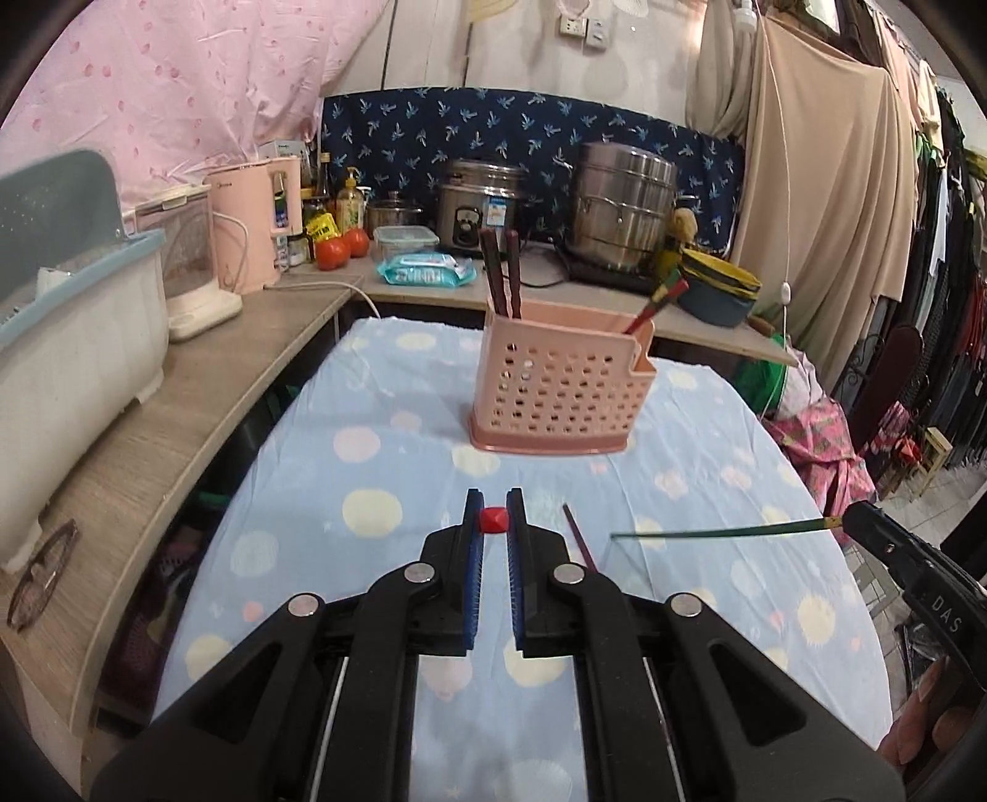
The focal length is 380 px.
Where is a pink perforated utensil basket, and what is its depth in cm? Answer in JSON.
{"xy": [563, 382], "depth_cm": 36.3}
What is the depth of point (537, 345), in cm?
33.3
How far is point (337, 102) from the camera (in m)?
0.90
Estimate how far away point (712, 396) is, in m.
0.58
